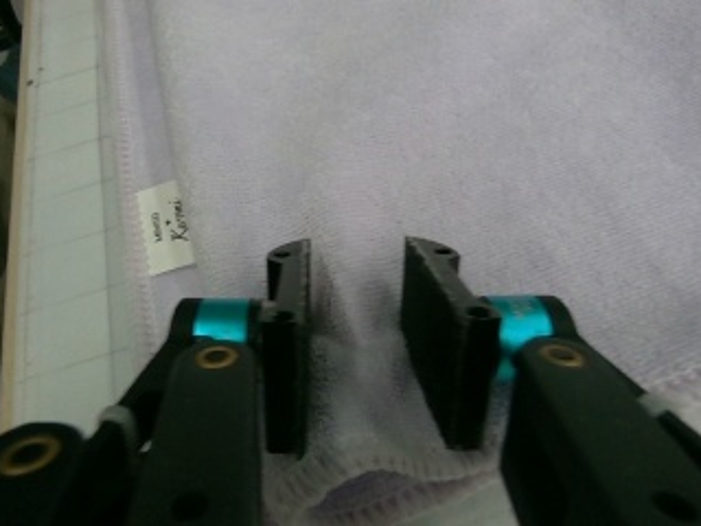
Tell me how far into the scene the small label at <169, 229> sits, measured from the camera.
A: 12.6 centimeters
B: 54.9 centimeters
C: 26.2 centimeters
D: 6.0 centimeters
A
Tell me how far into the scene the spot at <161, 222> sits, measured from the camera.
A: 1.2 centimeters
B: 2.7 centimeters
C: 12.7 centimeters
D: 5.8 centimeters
C
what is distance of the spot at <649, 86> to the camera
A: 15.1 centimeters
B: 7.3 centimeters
A
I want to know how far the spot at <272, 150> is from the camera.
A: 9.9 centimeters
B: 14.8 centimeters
B
